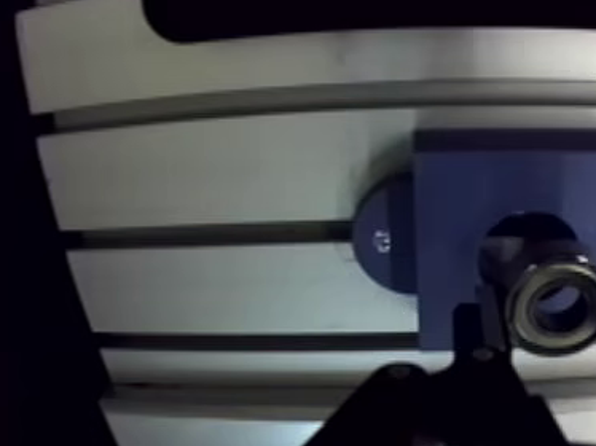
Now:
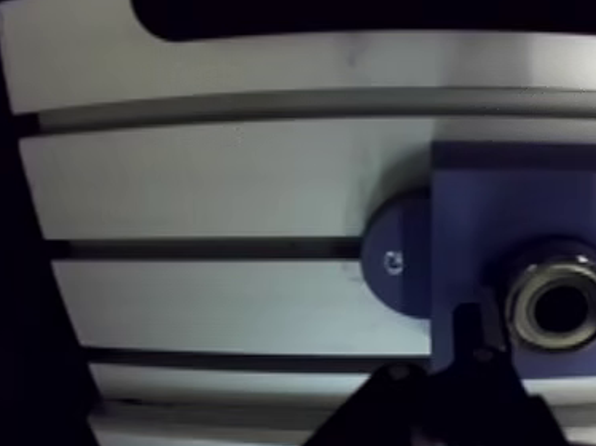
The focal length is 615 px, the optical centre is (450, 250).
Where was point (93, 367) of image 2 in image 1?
[104, 352]
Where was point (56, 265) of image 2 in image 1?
[71, 255]
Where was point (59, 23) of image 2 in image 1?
[75, 29]
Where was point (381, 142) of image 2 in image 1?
[369, 132]
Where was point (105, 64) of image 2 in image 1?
[118, 66]
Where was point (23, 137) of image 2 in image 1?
[40, 136]
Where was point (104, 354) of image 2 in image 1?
[115, 339]
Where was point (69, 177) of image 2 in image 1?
[83, 171]
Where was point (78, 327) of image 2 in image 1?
[91, 315]
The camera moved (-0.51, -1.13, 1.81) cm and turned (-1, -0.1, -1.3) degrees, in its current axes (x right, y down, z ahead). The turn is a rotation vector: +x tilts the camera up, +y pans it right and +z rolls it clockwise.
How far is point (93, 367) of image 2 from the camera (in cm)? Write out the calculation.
Same point in image 1: (104, 352)
Lens distortion: too large to triangulate
Depth by eye: about 22.6 cm
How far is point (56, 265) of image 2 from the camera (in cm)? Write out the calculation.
Same point in image 1: (71, 255)
Lens distortion: too large to triangulate
Depth by eye: about 20.1 cm
